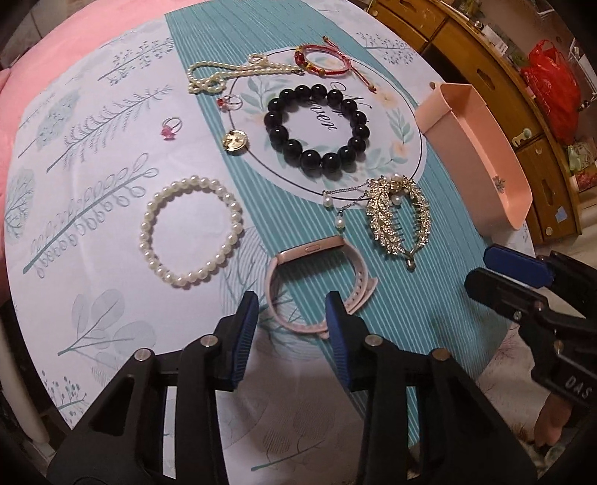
Operator: Point (228,274) — depth in cm? Number only.
Robot: 14.4
Operator: The gold coin pendant @ (234,141) — depth in cm? Number only.
Robot: 15.8
Operator: Point (403,228) — depth in cm? Number only.
Robot: 17.3
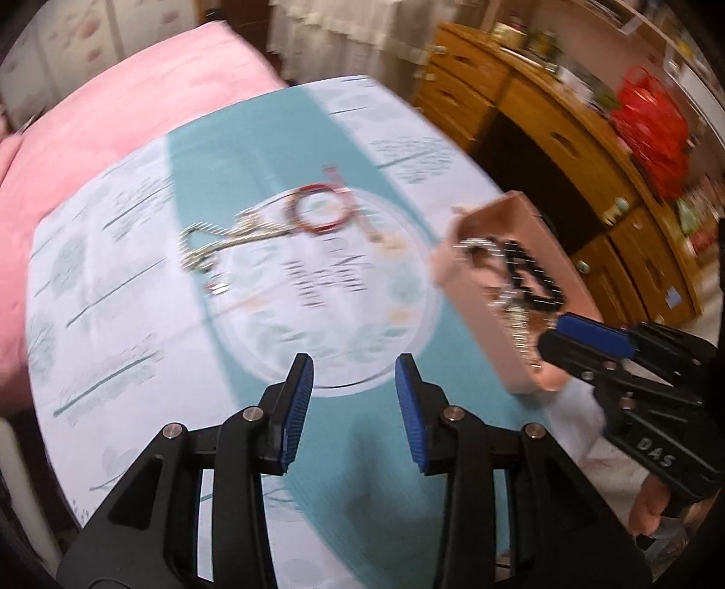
Operator: The printed sheet @ (136,289) — depth in cm? Number only.
Robot: 21.3
Operator: Point (450,73) — depth in cm? Number only.
Robot: 72.0
Operator: Point (513,88) — depth in cm? Number only.
Robot: 56.6
